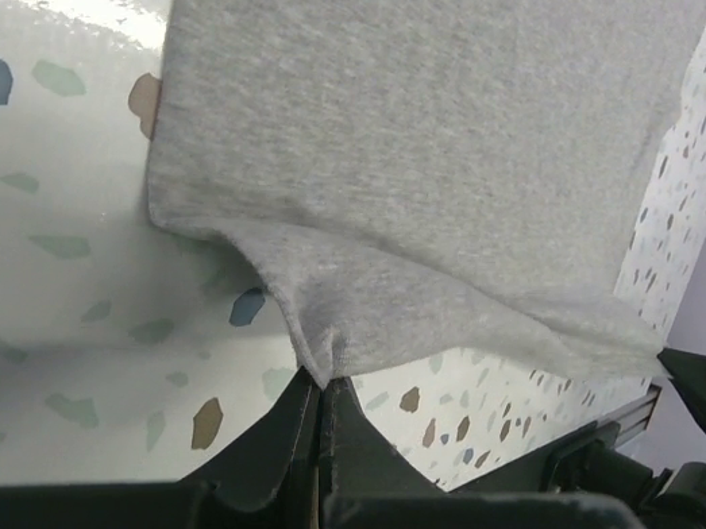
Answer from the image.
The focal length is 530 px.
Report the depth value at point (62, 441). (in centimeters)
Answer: 15.3 centimeters.
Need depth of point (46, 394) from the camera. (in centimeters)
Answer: 14.6 centimeters.
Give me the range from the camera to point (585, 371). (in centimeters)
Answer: 42.3 centimeters.
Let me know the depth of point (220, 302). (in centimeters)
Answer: 17.9 centimeters.
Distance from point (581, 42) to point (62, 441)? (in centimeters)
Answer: 31.7 centimeters.
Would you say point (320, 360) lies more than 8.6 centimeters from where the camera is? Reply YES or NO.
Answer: YES.
